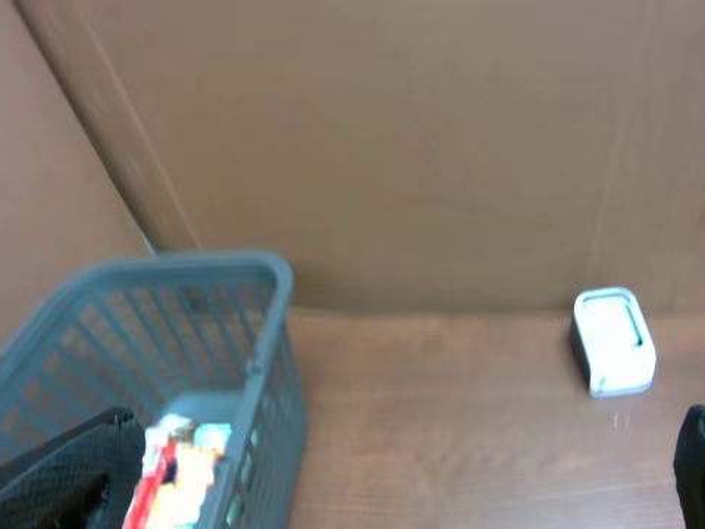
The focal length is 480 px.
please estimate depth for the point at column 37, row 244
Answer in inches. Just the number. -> 26.4
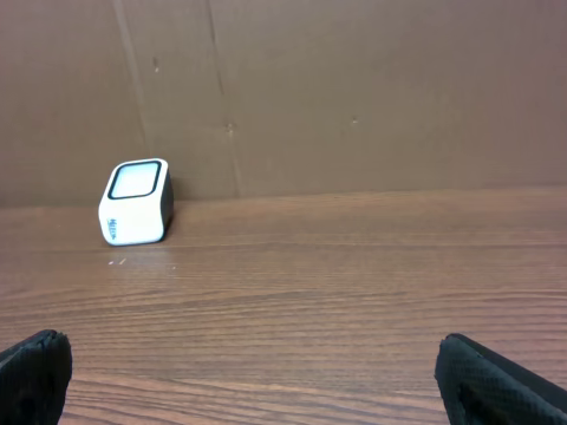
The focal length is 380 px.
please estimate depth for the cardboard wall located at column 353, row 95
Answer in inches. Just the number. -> 22.0
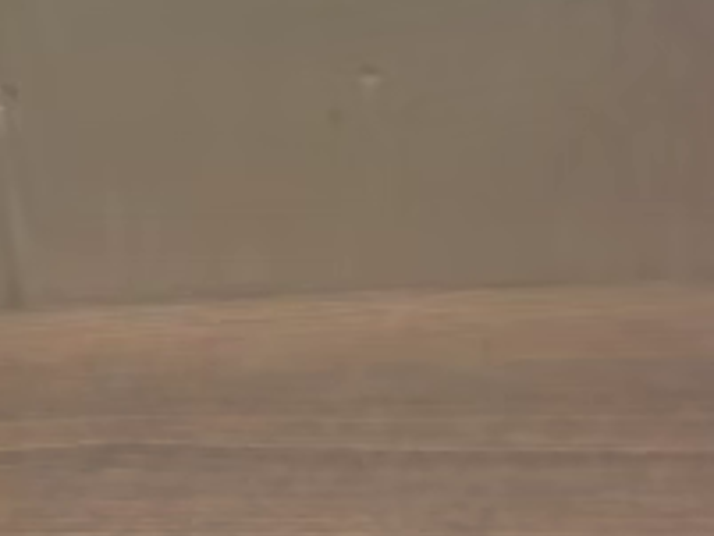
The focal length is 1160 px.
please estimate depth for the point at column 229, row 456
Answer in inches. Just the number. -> 19.2
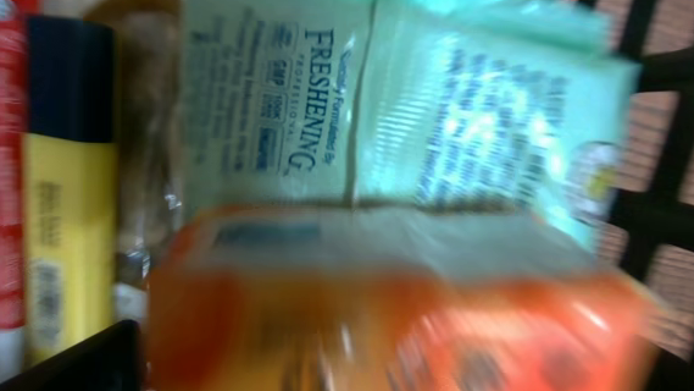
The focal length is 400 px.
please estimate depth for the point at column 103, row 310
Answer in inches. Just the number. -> 5.1
